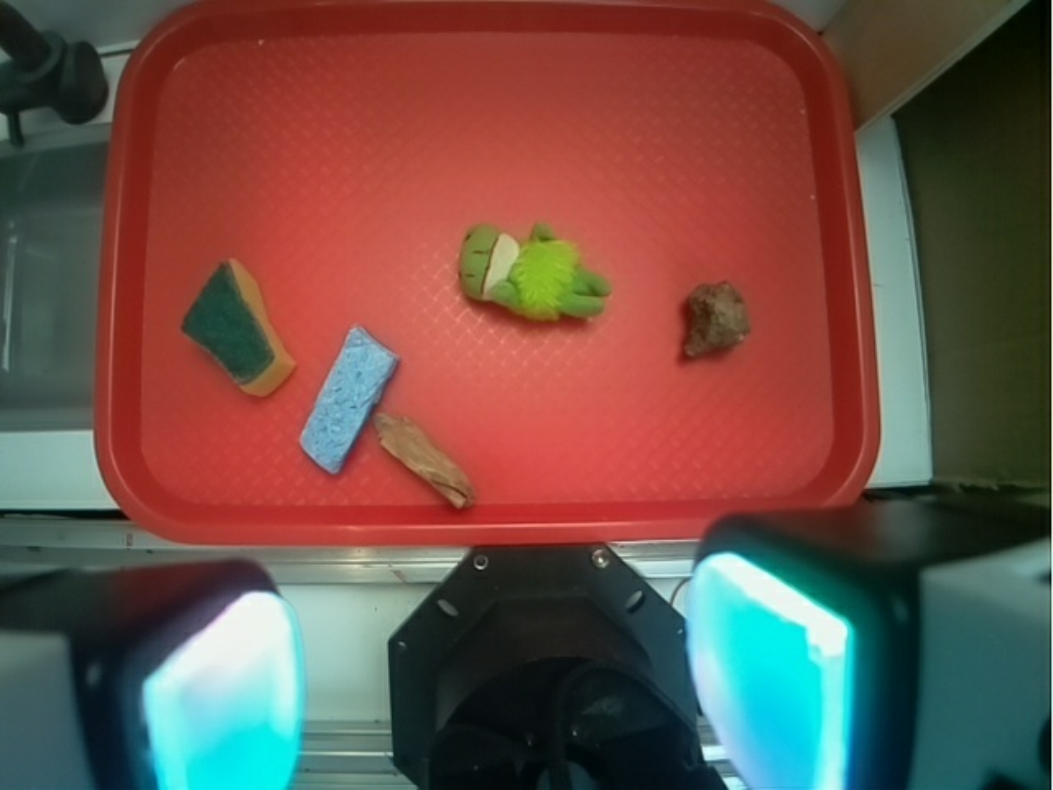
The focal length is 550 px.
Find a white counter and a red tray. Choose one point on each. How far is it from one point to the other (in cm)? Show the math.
White counter: pixel (897, 297), depth ≈ 29.9 cm
Red tray: pixel (496, 99), depth ≈ 29.5 cm
Difference across the image ≈ 25.5 cm
Depth difference = 29.9 - 29.5 = 0.4 cm
Total distance = sqrt(difference across the image^2 + depth difference^2) = sqrt(25.5^2 + 0.4^2) = 25.5 cm
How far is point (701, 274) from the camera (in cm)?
29.2
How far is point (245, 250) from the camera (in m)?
0.287
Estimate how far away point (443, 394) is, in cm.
28.4
